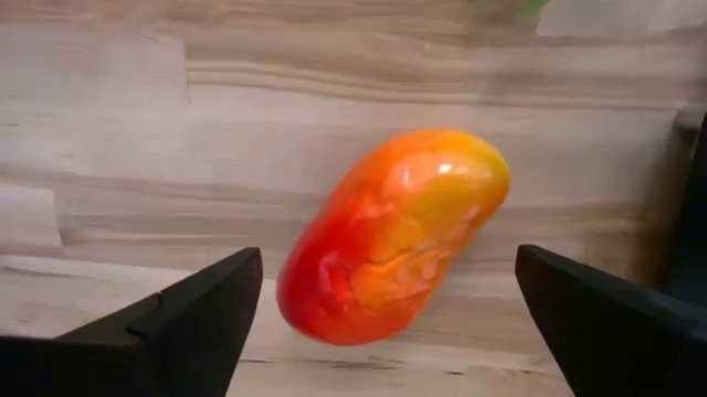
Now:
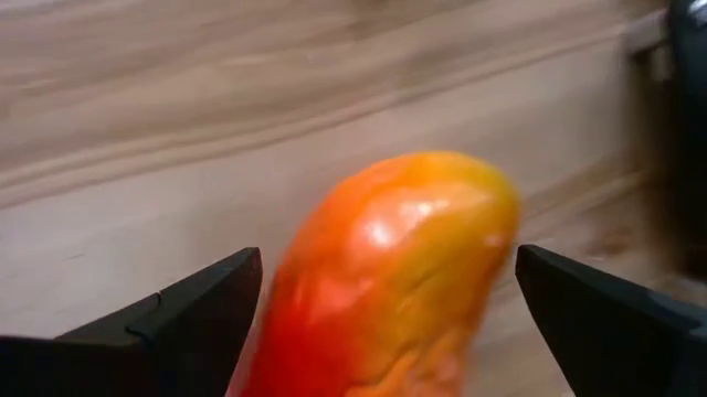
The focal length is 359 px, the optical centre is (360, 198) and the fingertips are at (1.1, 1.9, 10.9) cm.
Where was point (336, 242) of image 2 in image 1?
[379, 175]
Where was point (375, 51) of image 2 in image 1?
[474, 59]
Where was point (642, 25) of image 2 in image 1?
[700, 109]
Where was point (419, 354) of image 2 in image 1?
[412, 256]
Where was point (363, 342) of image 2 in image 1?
[380, 240]
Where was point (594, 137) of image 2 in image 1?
[618, 182]
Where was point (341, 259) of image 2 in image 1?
[379, 187]
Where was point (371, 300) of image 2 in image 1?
[390, 216]
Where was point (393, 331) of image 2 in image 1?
[399, 238]
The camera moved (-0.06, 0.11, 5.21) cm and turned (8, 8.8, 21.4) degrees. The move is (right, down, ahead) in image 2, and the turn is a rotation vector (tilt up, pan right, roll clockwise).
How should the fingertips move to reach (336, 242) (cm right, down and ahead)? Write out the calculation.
In image 1: (379, 175)
Lens distortion: too large to triangulate
Depth by eye ~ 10.5 cm
Right of the camera = (x - centre x) * depth / focal length = (336 - 360) * 10.5 / 359 = -0.7 cm
Down from the camera = (y - centre y) * depth / focal length = (242 - 198) * 10.5 / 359 = 1.3 cm
From the fingertips = (right, down, depth) - fingertips = (-0.7, 1.3, 10.5) - (1.1, 1.9, 10.9) = (-1.8, -0.6, -0.4) cm
Is that point where the fingertips would close? yes
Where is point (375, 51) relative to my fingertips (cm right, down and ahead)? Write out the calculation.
In image 1: (474, 59)
Lens distortion: small
Without the rotation = (474, 59) rotated by (-8, -8.8, -21.4) degrees = (368, 96)
Disparity in y = 96 - 51 = 45 px
Pixels from centre = 96 - 198 = -102 px
Depth = (focal length * move down - pixels from centre * move ahead) / disparity = (359 * 0.11 - (-102) * 5.21) / 45 = (39.49 - (-531.42)) / 45 = 570.91 / 45 = 12.7 cm
Right of the camera = (x - centre x) * depth / focal length = (375 - 360) * 12.7 / 359 = 0.5 cm
Down from the camera = (y - centre y) * depth / focal length = (51 - 198) * 12.7 / 359 = -5.2 cm
From the fingertips = (right, down, depth) - fingertips = (0.5, -5.2, 12.7) - (1.1, 1.9, 10.9) = (-0.6, -7.1, 1.8) cm
Is that point where the fingertips would close? no
